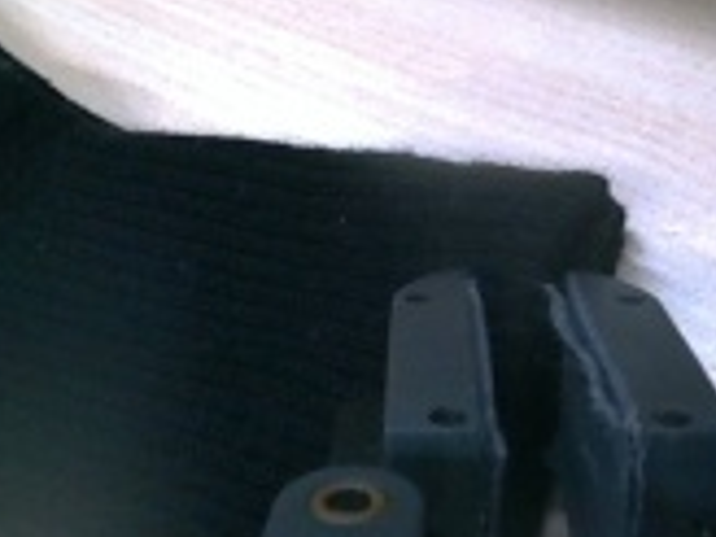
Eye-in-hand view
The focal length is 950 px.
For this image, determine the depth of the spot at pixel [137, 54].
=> Around 18.0cm.
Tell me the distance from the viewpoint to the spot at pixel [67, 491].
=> The depth is 12.5cm.
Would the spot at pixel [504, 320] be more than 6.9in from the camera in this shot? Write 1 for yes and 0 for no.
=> 0
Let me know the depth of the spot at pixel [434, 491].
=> Estimated at 7.3cm.
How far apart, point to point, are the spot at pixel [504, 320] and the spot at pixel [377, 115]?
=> Close to 5.6cm.
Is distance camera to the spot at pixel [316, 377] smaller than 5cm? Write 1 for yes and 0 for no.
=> 0
